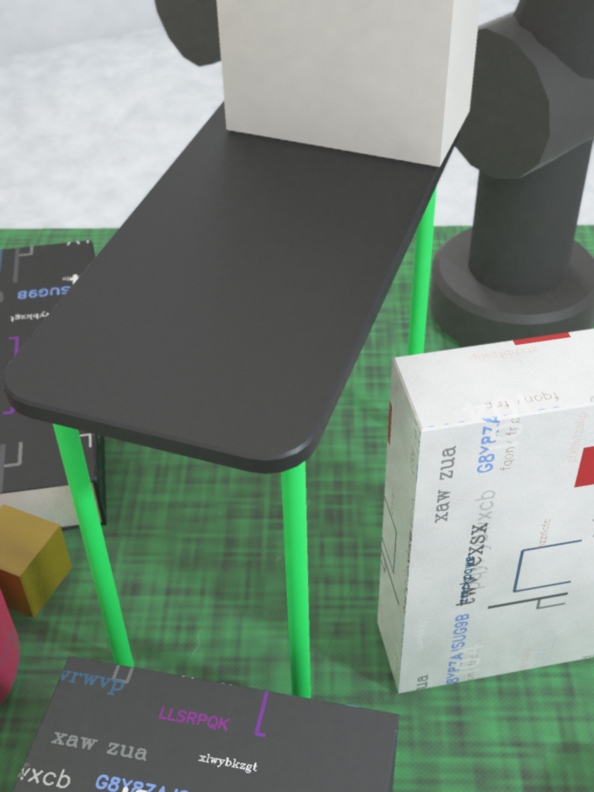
The box at pixel (489, 510) is at a depth of 15.3 in.
Out of the point at (462, 223) and the cube at pixel (30, 560), the one further from the camera is the point at (462, 223).
Out of the point at (540, 554) and the point at (342, 582), closest to the camera is the point at (540, 554).
The point at (5, 223) has a depth from the camera of 86.3 in.
Looking through the camera, the point at (546, 171) is about 22.1 in away.
